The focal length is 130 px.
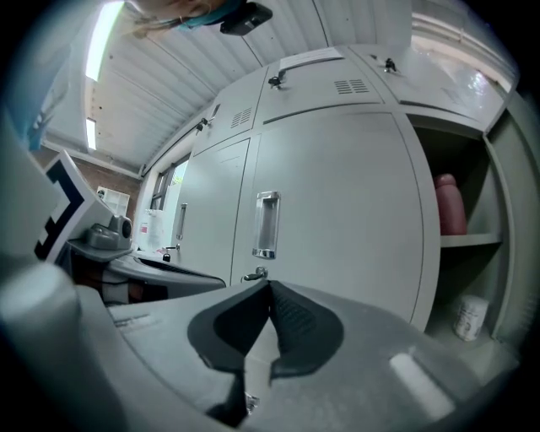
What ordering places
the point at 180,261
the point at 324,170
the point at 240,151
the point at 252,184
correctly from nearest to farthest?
the point at 324,170 → the point at 252,184 → the point at 240,151 → the point at 180,261

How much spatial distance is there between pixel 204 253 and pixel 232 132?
0.32 metres

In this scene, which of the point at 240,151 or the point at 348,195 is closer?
the point at 348,195

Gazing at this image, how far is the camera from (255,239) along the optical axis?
209 mm

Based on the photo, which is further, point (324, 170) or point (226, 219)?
point (226, 219)

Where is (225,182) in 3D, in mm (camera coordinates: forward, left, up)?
(271, 101, 77)

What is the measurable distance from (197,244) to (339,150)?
34.6 centimetres

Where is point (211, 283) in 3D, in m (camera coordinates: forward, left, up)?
(0.100, 0.053, -0.060)

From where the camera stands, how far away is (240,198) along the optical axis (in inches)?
9.47

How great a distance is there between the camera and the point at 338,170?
16.8 centimetres

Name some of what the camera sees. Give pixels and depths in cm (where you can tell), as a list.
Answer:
- closed locker door (337, 202): 16.2 cm
- lock (253, 277)
- white container (469, 316)
- recessed handle (266, 224): 20.4 cm
- pink bottle (451, 206)

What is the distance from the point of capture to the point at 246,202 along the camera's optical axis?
23.2 cm

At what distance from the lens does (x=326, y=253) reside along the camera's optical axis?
0.514 ft

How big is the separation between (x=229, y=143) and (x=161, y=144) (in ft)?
10.68

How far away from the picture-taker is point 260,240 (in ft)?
0.67

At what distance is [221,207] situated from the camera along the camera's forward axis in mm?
261

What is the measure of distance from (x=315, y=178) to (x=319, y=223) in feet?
0.22

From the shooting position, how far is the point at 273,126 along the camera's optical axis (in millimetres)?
242
